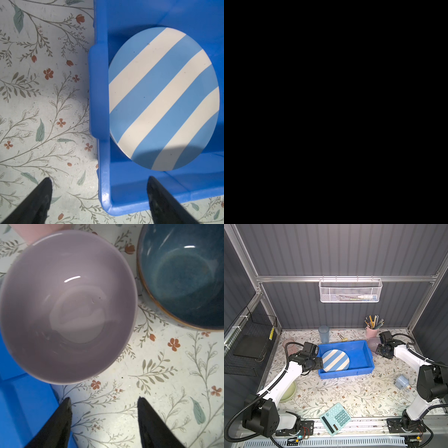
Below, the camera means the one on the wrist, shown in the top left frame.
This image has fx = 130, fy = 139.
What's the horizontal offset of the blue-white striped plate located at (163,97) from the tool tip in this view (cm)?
10.5 right
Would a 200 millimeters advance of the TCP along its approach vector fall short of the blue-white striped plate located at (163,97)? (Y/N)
N.
